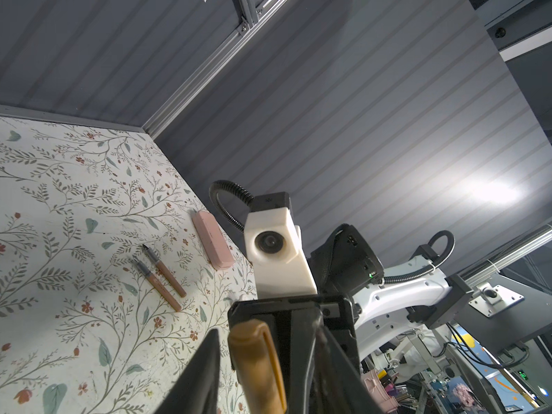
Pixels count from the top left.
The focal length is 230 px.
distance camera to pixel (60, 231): 31.6 centimetres
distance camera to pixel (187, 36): 55.0 centimetres
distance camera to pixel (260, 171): 77.2 centimetres
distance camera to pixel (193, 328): 41.6 centimetres
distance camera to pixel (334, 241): 26.0 centimetres
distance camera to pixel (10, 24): 29.8 centimetres
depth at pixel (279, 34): 68.8 centimetres
